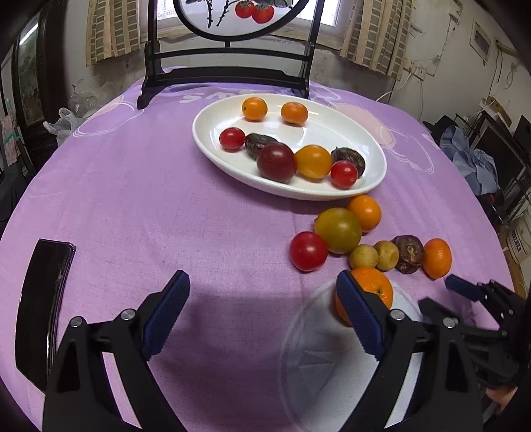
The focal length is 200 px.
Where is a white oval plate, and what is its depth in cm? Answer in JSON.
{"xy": [371, 150], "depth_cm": 25.3}
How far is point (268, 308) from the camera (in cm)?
13.7
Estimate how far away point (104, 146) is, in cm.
22.3
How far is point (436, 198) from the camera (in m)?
0.25
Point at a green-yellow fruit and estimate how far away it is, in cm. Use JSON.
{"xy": [338, 230], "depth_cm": 15.1}
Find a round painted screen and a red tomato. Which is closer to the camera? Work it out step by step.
Round painted screen: pixel (229, 50), depth ≈ 30.5 cm
Red tomato: pixel (308, 251), depth ≈ 14.3 cm
Comparison: 14.3 < 30.5
Answer: red tomato
